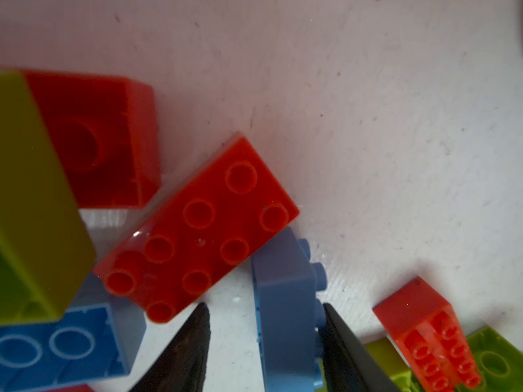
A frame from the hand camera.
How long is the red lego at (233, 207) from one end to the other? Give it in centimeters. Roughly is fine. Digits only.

6

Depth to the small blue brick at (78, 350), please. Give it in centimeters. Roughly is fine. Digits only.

8

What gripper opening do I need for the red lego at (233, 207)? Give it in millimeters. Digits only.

30

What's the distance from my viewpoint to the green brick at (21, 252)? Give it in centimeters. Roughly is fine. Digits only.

4

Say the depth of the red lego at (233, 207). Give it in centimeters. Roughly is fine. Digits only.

7

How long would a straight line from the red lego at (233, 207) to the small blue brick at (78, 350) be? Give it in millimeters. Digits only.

72

